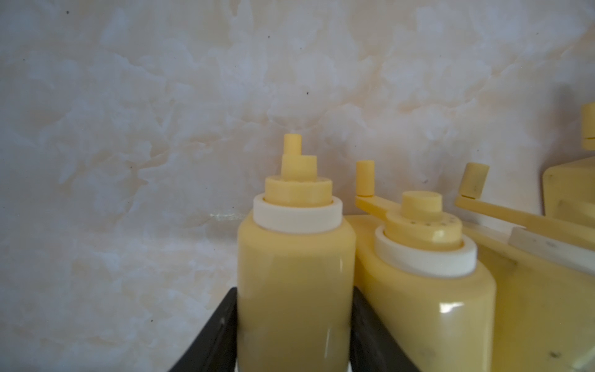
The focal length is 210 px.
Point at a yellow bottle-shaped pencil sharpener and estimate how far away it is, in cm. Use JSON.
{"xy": [424, 283], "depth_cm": 6.8}
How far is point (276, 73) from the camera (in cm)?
13.6
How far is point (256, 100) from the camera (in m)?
0.138
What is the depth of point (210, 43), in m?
0.134
